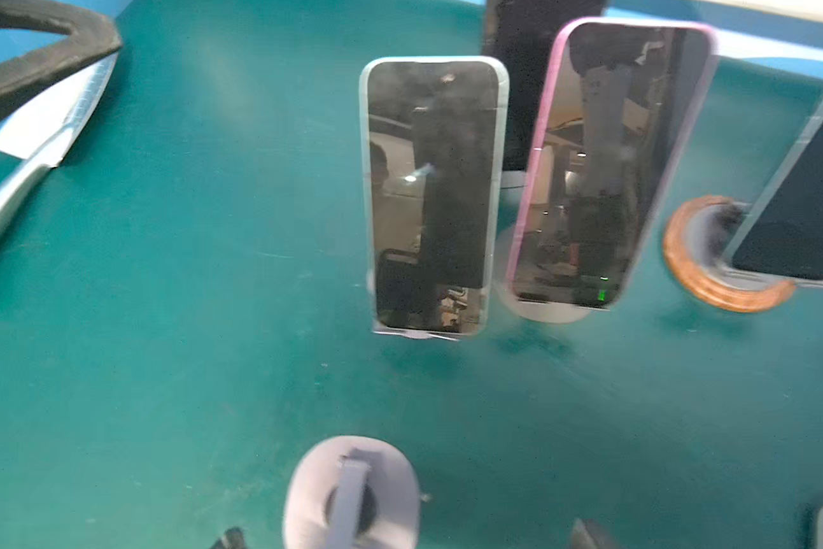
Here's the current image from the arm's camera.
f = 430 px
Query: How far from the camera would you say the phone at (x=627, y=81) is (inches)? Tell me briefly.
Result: Looks like 8.1 in.
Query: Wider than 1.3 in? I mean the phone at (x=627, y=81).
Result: yes
